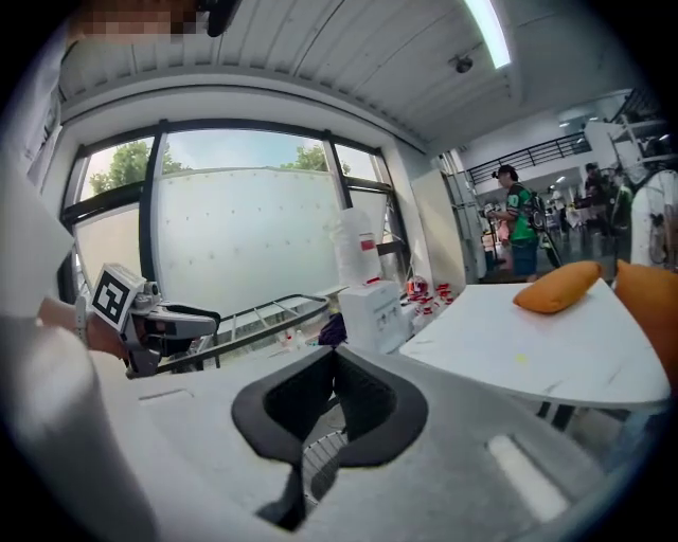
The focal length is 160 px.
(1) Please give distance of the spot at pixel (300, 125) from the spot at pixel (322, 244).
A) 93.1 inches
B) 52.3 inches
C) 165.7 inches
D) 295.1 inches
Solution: B
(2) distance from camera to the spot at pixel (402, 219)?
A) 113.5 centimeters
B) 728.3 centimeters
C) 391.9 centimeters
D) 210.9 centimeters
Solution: D
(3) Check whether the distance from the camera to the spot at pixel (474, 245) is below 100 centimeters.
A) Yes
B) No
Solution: B
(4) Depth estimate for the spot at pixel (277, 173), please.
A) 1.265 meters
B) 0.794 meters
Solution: A
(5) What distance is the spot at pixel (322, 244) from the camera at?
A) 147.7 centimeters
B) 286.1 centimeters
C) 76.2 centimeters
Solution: A
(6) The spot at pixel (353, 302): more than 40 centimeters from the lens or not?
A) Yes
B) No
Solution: A
